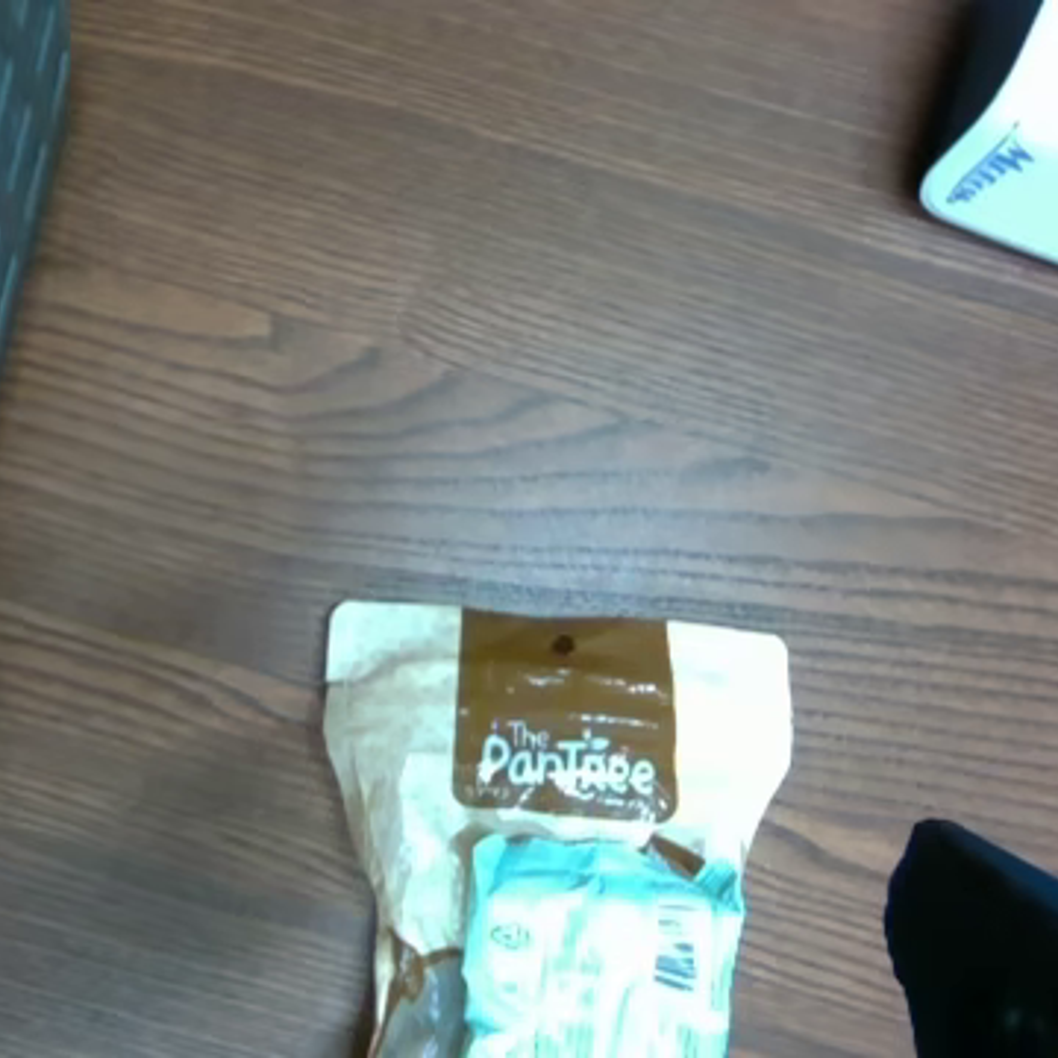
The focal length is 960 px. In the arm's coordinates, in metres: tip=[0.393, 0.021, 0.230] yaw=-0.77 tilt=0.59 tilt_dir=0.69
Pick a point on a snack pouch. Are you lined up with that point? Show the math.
Snack pouch: pixel (559, 747)
Where the gripper would land: (349, 721)
Gap right in the image ≈ 0.064 m
Gap up in the image ≈ -0.007 m
Image right, in the arm's axes = (cos(yaw), sin(yaw)) = (cos(-0.77), sin(-0.77)) = (0.718, -0.696)
Image up, in the arm's axes = (-sin(yaw), cos(yaw)) = (0.696, 0.718)
Move = gap right * image right + gap up * image up = 0.064 * (0.718, -0.696) + (-0.007) * (0.696, 0.718) = (0.041, -0.050) m
Target = tip + move = (0.393, 0.021) + (0.041, -0.050) = (0.434, -0.029) m
Length of the move = sqrt(0.041^2 + (-0.050)^2) = 0.065 m
Lined up (within 0.02 m)? 0.065 >= 0.02, so no
